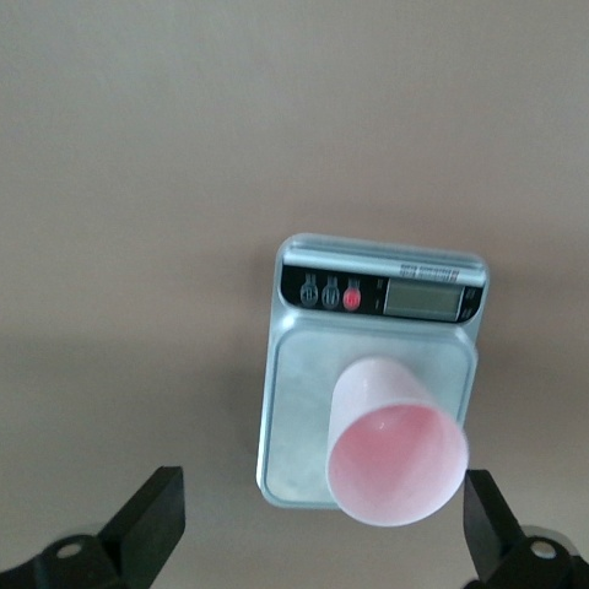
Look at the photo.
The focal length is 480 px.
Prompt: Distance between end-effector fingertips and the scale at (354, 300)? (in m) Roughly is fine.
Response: The gap is 0.17 m.

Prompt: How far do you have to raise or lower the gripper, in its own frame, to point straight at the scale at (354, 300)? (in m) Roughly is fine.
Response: Move the gripper 0.05 m up.

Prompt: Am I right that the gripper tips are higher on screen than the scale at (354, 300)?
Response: No.

